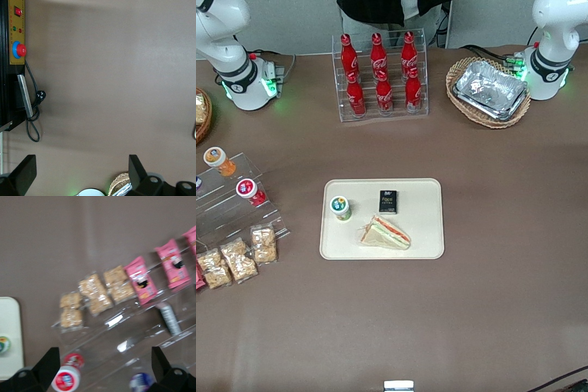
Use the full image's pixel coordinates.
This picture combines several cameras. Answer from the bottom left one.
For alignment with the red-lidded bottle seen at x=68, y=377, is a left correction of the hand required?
Yes.
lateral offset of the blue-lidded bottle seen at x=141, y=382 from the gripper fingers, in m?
Right by 0.060m.
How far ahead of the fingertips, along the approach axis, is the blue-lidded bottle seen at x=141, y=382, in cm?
Approximately 15.5cm.
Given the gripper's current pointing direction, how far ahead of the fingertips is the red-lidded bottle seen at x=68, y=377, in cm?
Approximately 16.3cm.
